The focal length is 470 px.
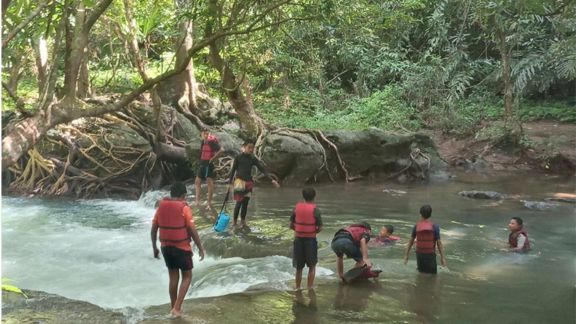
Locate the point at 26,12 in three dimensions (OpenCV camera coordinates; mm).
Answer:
(-2868, -1640, 5148)

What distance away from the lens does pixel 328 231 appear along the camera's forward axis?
361 inches

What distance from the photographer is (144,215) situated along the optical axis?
12.0m

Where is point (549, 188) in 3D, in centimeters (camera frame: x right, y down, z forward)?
(807, 82, 1452)

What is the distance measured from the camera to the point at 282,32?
1181cm

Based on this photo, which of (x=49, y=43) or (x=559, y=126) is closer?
(x=49, y=43)

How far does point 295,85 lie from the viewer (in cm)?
2334

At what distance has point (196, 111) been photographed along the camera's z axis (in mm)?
18094

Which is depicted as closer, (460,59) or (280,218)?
(280,218)

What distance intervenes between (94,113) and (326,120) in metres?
12.7

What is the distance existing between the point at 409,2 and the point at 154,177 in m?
10.1

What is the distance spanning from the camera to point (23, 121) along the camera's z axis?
6227 mm

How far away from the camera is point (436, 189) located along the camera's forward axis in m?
14.5

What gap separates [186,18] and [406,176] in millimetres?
10467

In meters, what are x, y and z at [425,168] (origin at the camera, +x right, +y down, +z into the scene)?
(4.92, 0.22, 16.89)

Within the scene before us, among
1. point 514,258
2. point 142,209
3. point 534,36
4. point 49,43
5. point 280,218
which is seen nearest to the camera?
point 514,258

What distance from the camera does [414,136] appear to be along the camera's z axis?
1700 centimetres

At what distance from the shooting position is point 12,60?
5238mm

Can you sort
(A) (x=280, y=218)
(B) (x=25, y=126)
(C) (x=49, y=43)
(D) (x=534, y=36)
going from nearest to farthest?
(B) (x=25, y=126), (A) (x=280, y=218), (C) (x=49, y=43), (D) (x=534, y=36)

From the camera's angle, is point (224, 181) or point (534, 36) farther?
point (534, 36)

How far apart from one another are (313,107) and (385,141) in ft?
21.4

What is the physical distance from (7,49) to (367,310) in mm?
5235

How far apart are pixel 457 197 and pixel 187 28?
8473 mm
